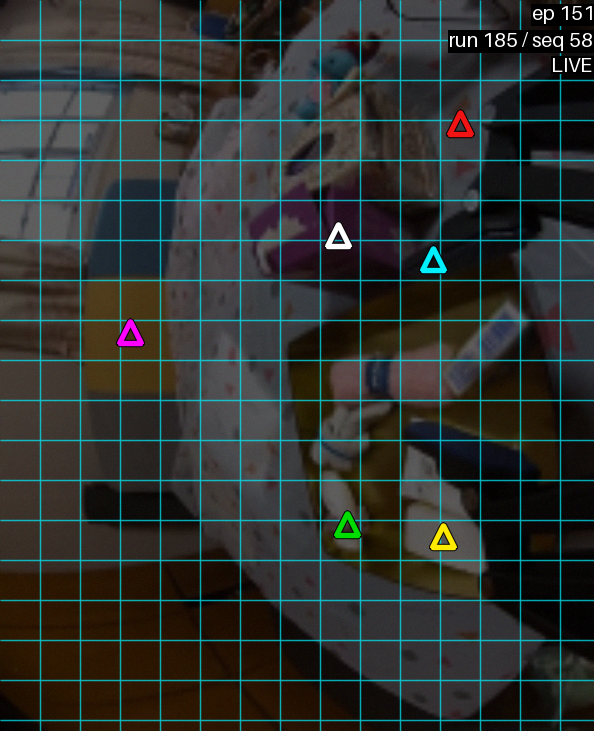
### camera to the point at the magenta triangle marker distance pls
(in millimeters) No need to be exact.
931 mm

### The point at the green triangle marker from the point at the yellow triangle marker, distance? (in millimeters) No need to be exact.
116 mm

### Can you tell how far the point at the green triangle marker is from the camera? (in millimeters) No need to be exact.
325 mm

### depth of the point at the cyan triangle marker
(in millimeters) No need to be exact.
89 mm

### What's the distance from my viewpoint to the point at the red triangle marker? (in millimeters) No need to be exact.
218 mm

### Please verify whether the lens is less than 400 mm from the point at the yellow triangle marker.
Yes

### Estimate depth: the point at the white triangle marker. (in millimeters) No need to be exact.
217 mm

